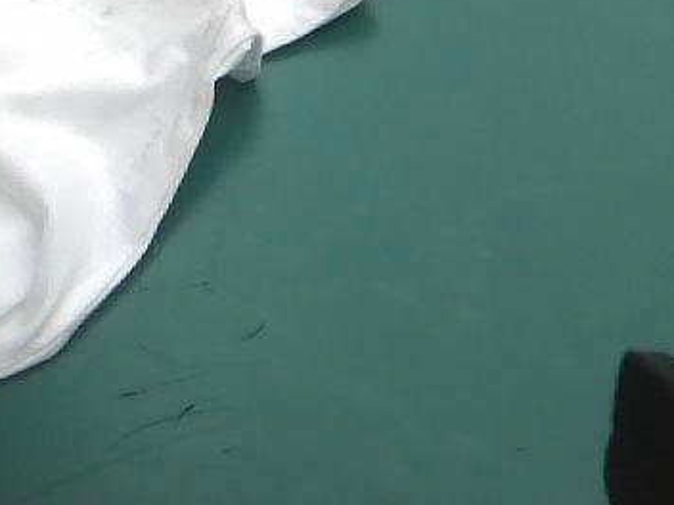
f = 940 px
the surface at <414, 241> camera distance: 33 cm.
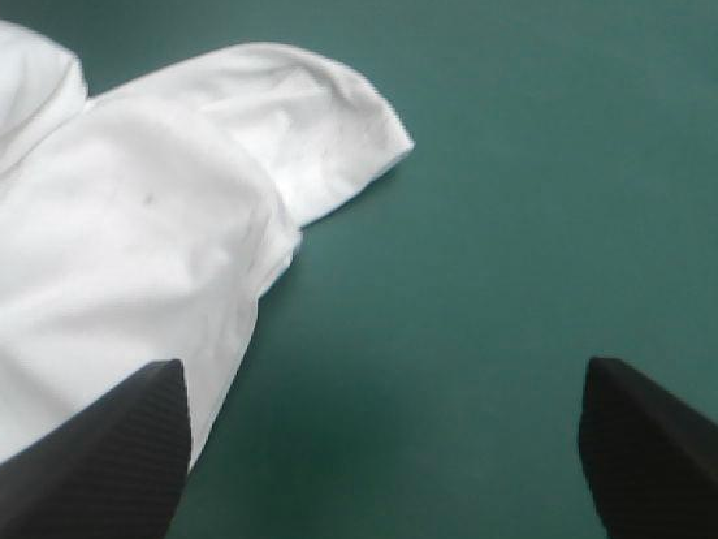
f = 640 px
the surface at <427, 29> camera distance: 29 cm.
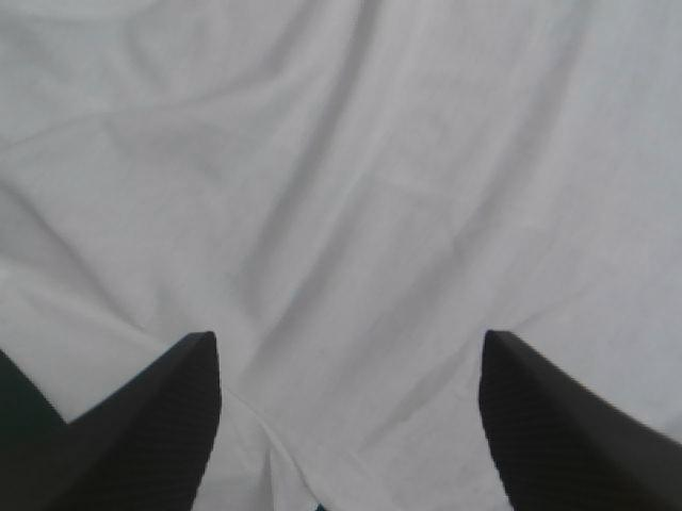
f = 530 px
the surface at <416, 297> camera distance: 24 cm.
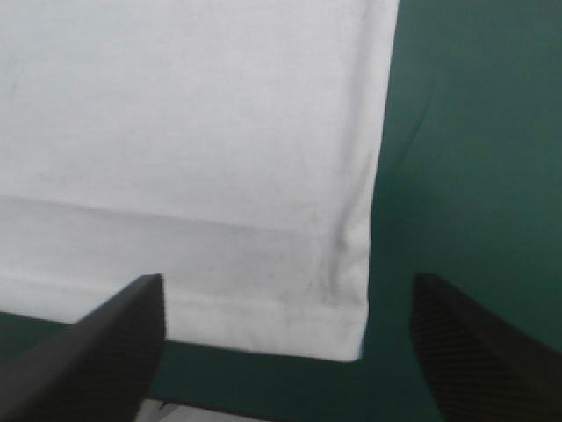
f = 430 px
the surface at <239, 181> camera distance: 18 cm.
